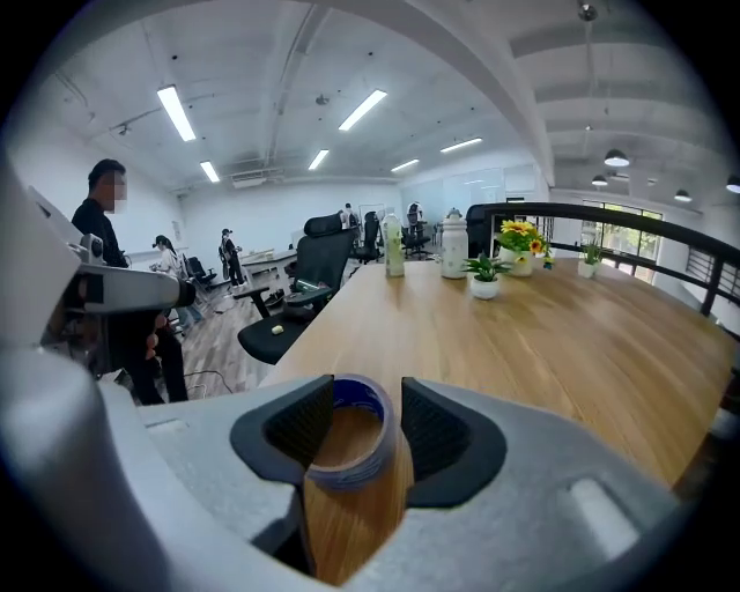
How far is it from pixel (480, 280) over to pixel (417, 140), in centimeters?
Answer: 599.2 cm
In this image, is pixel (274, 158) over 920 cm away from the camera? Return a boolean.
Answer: False
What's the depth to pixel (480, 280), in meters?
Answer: 0.336 m
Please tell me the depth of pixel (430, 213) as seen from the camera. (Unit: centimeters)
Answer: 506.3 cm
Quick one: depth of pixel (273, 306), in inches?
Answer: 96.2 in
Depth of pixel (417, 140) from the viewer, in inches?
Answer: 160.1 in
